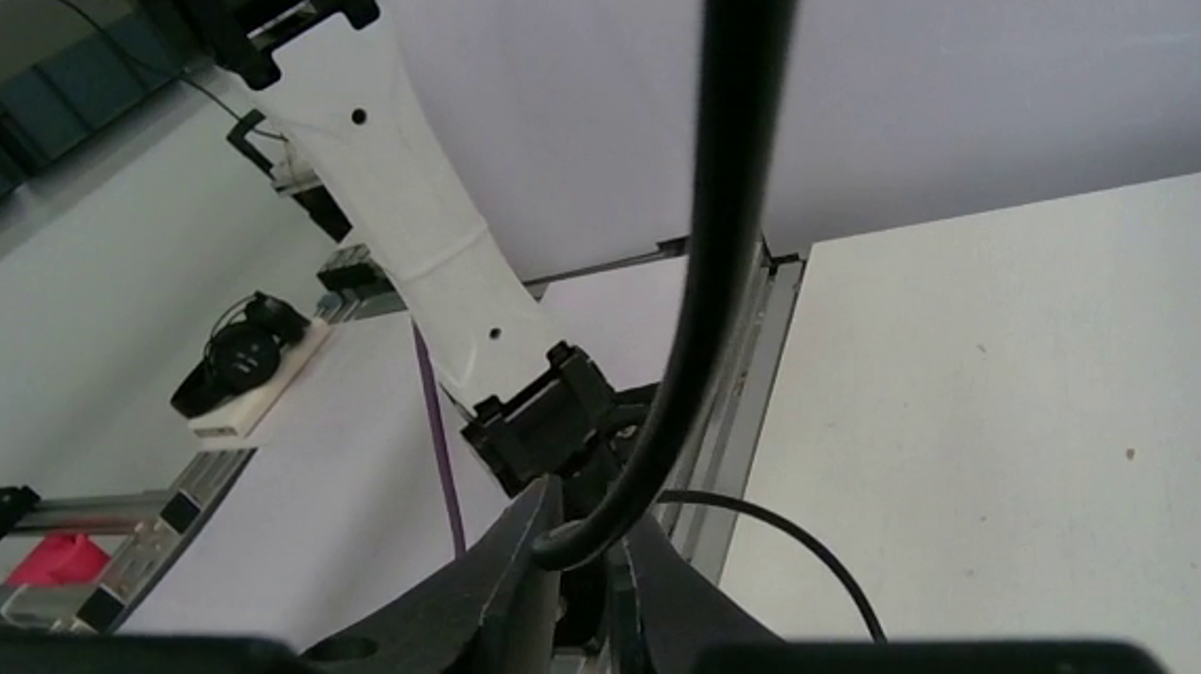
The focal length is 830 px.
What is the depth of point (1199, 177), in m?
0.54
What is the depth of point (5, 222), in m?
1.96
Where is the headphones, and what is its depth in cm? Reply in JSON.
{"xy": [245, 346], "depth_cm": 85.7}
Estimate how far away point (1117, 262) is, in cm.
51.6
